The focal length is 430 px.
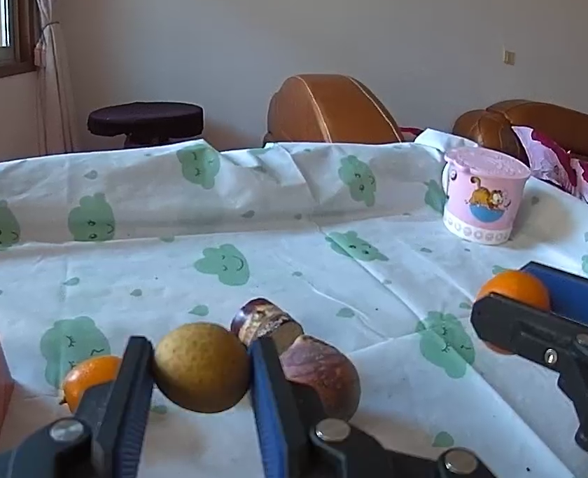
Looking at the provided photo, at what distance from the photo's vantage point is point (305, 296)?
12.43 inches

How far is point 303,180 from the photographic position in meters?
0.452

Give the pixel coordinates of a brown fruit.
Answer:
[321, 376]

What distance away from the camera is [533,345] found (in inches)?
5.09

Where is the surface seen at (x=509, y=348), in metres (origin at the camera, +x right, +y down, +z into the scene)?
(0.081, 0.039, 0.140)

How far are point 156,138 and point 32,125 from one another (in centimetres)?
72.4

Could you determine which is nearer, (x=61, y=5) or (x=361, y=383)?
(x=361, y=383)

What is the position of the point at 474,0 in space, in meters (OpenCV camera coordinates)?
(1.280, -1.526, 2.337)

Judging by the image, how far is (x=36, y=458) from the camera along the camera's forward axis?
0.060 meters

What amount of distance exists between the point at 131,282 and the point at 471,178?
34.8 cm

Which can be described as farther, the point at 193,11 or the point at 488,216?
the point at 193,11

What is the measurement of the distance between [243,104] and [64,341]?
2408mm

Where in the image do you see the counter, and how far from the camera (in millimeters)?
[283, 253], 378 millimeters

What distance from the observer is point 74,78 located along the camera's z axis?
2.197 metres

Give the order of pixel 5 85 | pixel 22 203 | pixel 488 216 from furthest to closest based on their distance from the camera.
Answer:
pixel 5 85, pixel 488 216, pixel 22 203

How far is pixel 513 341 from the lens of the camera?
13.8 cm

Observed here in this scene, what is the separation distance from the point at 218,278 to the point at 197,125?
1.876 metres

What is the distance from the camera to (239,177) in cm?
42.6

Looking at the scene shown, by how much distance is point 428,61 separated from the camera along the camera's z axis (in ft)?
8.169
